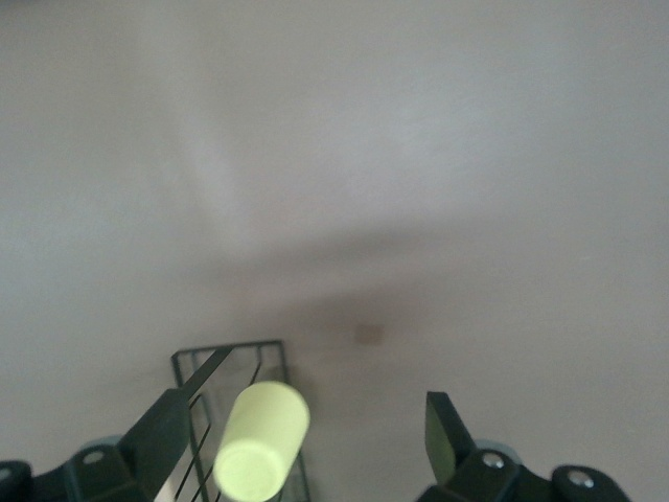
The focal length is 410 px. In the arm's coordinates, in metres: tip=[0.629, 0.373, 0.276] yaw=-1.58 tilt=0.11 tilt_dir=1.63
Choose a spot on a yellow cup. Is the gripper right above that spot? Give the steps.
Yellow cup: at (261, 439)
Where the gripper would land: (353, 276)
Error right in the picture ≈ -0.052 m
Error up in the picture ≈ -0.083 m
Picture right, in the arm's axes = (cos(yaw), sin(yaw)) = (cos(-1.58), sin(-1.58)) = (-0.009, -1.000)
Picture up, in the arm's axes = (-sin(yaw), cos(yaw)) = (1.000, -0.009)
Move = error right * picture right + error up * picture up = -0.052 * (-0.009, -1.000) + (-0.083) * (1.000, -0.009) = (-0.083, 0.053) m
Target = tip + move = (0.629, 0.373) + (-0.083, 0.053) = (0.546, 0.426) m
Distance to move = sqrt((-0.083)^2 + 0.053^2) = 0.098 m
Lined up (within 0.02 m)? 0.098 >= 0.02, so no
